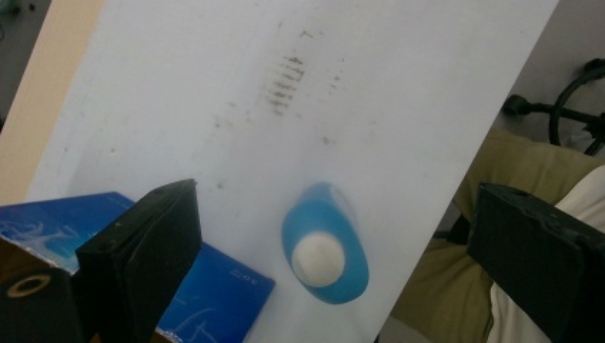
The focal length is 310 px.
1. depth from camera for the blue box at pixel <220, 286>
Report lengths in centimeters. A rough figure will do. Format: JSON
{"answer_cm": 32}
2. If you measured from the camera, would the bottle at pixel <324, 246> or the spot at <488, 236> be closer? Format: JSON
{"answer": "spot at <488, 236>"}
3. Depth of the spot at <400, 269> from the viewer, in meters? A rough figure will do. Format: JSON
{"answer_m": 0.37}
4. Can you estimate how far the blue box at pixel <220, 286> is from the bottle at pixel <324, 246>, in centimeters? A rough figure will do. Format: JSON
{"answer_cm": 18}
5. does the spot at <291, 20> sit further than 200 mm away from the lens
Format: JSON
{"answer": true}
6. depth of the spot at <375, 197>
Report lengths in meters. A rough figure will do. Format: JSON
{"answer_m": 0.37}
